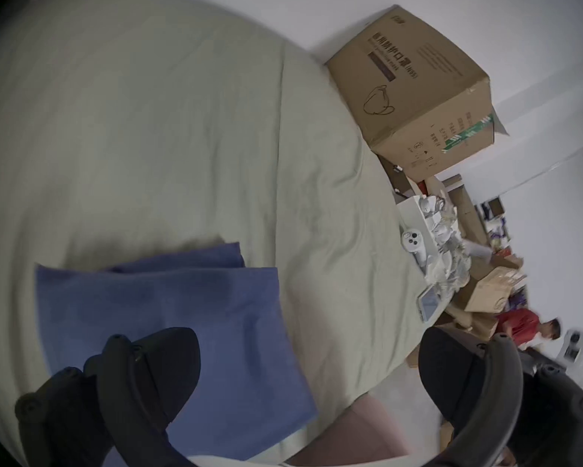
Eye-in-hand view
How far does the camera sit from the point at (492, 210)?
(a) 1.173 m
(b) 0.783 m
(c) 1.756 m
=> (c) 1.756 m
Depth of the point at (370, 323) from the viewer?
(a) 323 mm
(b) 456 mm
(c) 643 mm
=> (a) 323 mm
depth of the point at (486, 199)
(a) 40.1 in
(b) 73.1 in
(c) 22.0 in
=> (b) 73.1 in
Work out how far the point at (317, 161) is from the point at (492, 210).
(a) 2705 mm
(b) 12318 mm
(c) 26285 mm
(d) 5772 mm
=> (a) 2705 mm
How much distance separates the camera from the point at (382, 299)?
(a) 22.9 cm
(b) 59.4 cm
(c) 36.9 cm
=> (c) 36.9 cm
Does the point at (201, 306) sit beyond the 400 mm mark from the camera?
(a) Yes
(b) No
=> (b) No
